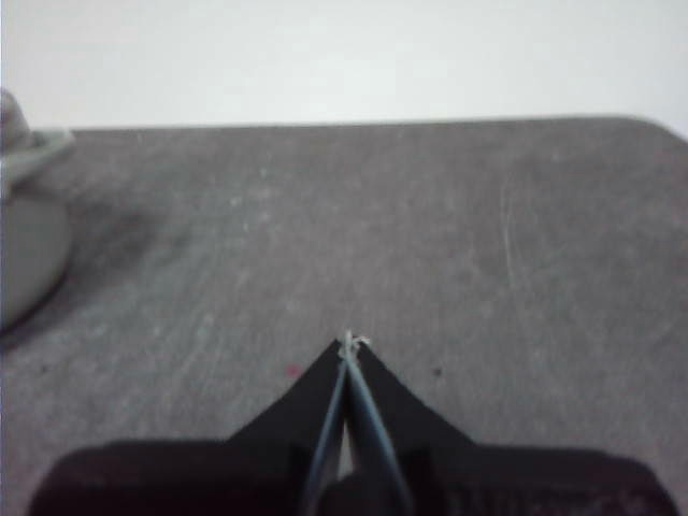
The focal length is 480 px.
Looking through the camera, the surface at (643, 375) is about 29 centimetres away.
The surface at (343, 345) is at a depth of 13 centimetres.
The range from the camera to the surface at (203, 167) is 60 centimetres.
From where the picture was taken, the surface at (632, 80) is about 69 centimetres away.
